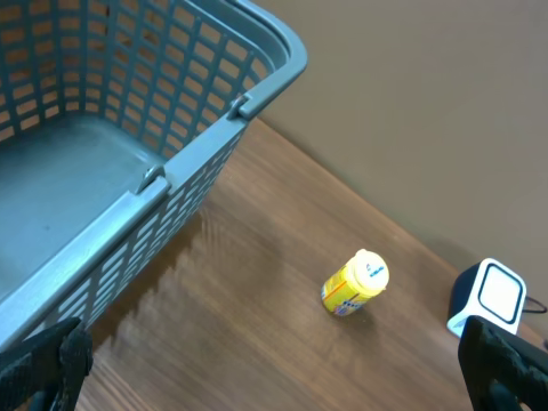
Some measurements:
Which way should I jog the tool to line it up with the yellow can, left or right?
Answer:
Right for the yellow can.
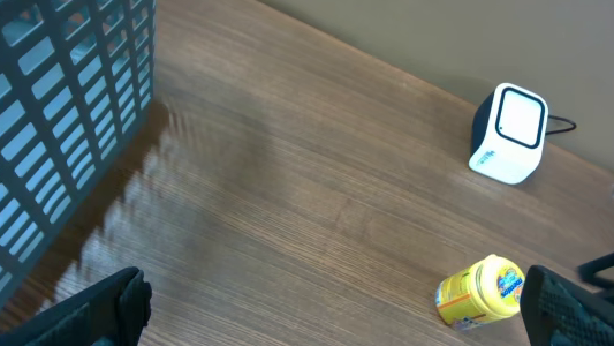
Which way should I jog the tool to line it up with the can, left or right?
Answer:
Right for the can.
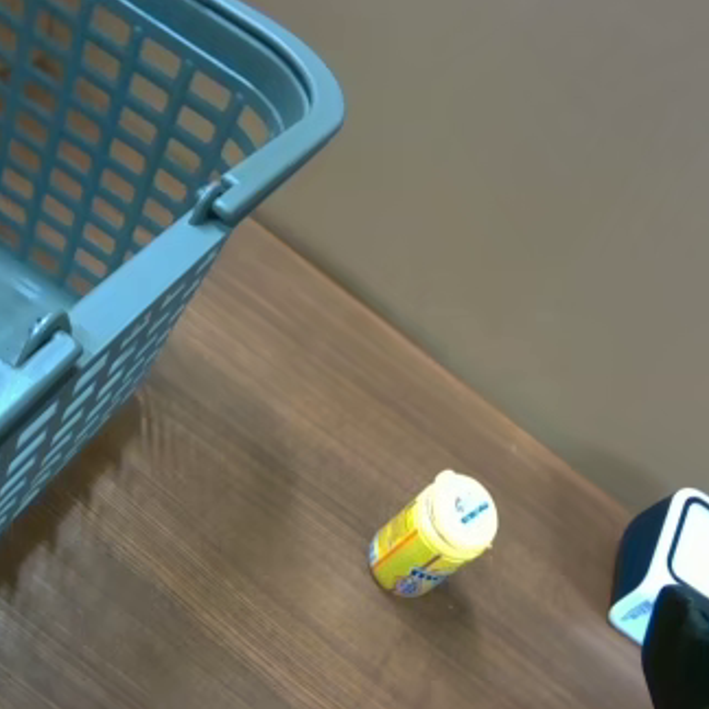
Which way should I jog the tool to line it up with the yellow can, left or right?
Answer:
Right for the yellow can.
